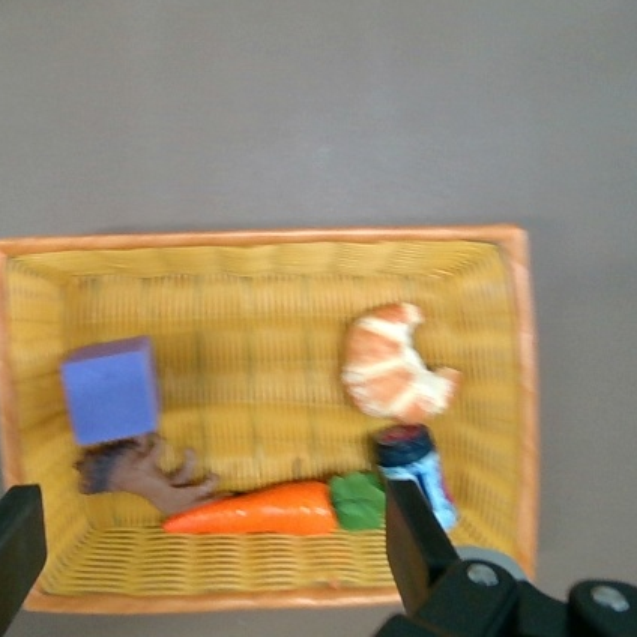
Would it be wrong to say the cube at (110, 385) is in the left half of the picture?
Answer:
No.
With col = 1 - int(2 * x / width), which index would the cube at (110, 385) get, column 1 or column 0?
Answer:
Column 1.
